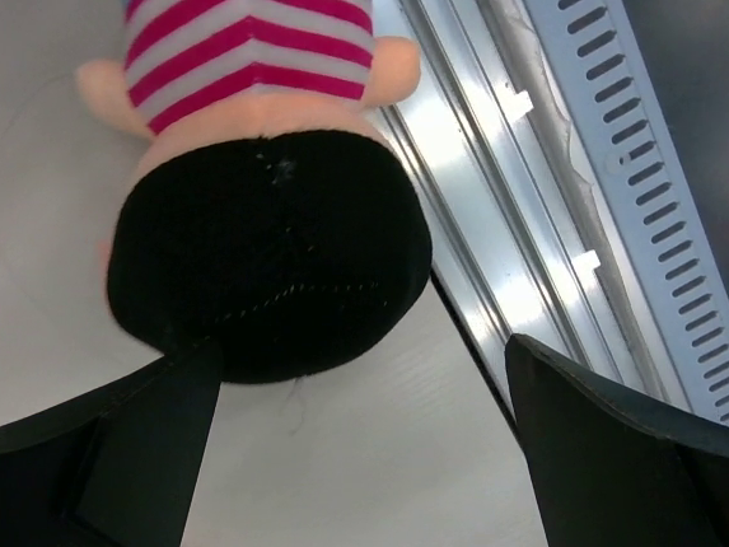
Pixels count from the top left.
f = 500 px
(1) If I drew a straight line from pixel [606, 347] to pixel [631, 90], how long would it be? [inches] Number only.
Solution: 5.1
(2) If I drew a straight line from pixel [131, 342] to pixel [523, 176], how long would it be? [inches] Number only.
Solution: 8.2
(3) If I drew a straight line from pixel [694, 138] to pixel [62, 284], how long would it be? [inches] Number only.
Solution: 12.3
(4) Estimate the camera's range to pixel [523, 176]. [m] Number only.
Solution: 0.239
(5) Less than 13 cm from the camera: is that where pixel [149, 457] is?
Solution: yes
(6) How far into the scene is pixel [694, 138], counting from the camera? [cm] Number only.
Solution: 24.0
